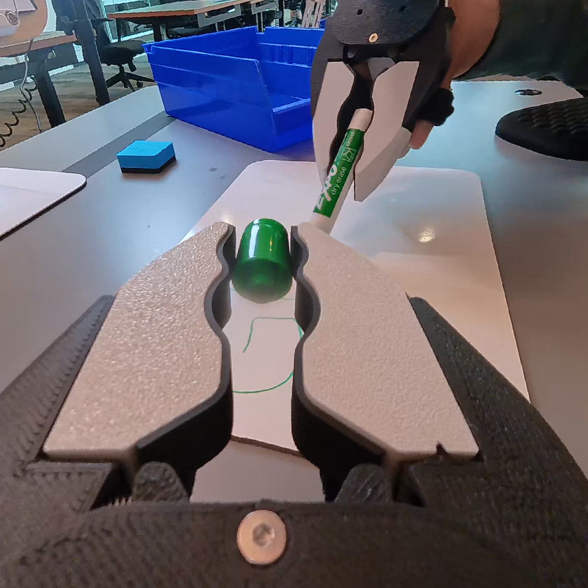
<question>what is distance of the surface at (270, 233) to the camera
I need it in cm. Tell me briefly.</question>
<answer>The camera sees the surface at (270, 233) at a depth of 12.6 centimetres.</answer>
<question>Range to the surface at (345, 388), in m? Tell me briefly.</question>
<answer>The range from the camera to the surface at (345, 388) is 0.076 metres.</answer>
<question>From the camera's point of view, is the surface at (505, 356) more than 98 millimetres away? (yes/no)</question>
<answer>Yes</answer>
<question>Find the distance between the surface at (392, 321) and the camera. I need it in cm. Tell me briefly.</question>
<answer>The range from the camera to the surface at (392, 321) is 9.1 centimetres.</answer>
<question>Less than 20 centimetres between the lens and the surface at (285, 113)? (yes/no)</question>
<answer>No</answer>
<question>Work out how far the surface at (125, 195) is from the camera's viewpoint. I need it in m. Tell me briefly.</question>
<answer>Along the camera's viewing axis, the surface at (125, 195) is 0.396 metres out.</answer>
